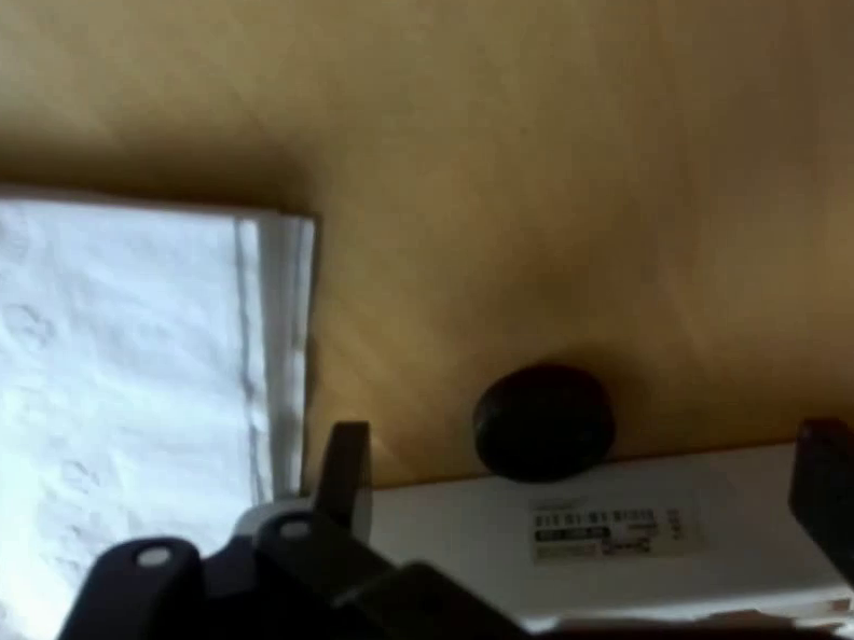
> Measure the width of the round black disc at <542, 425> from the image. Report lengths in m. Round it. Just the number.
0.03
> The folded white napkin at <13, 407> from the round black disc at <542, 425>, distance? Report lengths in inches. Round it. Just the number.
4
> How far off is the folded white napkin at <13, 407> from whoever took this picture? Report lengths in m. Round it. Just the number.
0.16
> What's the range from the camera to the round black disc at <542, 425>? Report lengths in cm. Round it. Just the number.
17
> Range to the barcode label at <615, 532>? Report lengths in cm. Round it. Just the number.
17
